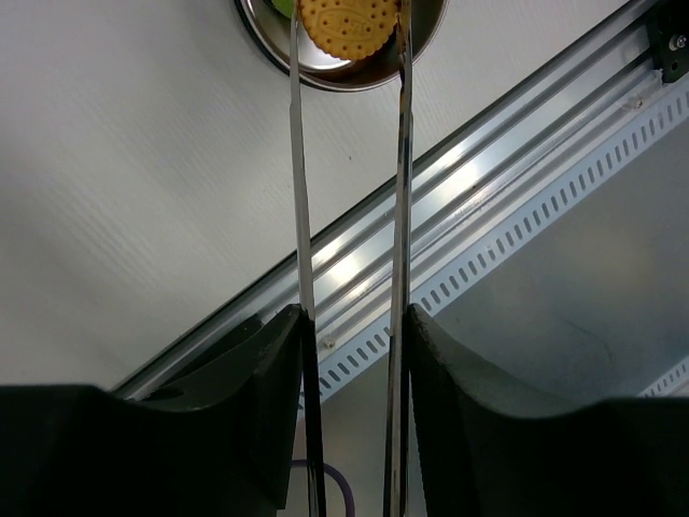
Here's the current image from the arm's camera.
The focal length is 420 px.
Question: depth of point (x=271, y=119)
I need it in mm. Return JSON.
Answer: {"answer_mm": 287}

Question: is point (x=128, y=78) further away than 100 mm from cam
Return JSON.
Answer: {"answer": true}

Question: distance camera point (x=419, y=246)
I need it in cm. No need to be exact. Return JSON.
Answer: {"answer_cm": 36}

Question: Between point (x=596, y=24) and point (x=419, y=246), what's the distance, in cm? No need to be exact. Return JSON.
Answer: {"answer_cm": 23}

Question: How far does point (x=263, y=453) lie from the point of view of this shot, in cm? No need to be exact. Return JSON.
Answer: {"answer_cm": 9}

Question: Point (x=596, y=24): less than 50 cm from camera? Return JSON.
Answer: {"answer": true}

